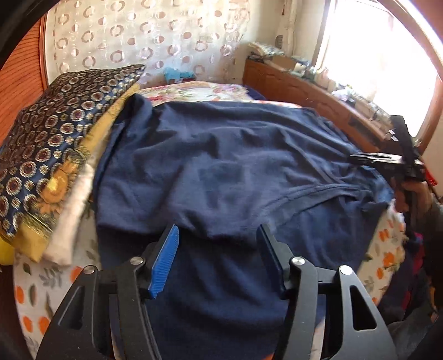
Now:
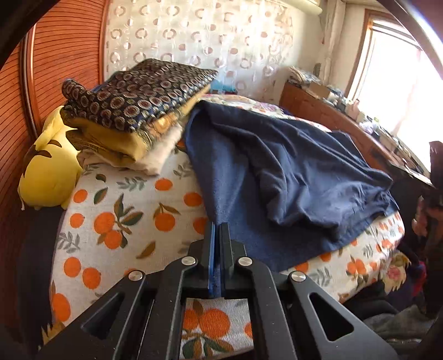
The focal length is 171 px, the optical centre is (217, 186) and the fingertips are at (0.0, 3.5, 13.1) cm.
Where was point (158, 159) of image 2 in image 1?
[62, 243]
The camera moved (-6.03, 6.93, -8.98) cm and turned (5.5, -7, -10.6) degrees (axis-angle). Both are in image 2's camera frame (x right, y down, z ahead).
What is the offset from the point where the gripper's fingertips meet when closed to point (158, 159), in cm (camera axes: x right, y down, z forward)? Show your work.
In image 1: (62, 243)
Lens distortion: too large to triangulate
Depth ≈ 20.2 cm
Right of the camera ≈ -7.3 cm
Down from the camera ≈ -3.4 cm
From the fingertips = (right, down, depth) - fingertips = (-7.3, -3.4, 20.2) - (0.0, 3.5, 13.1) = (-7.3, -6.9, 7.1) cm
Between the fingers? no
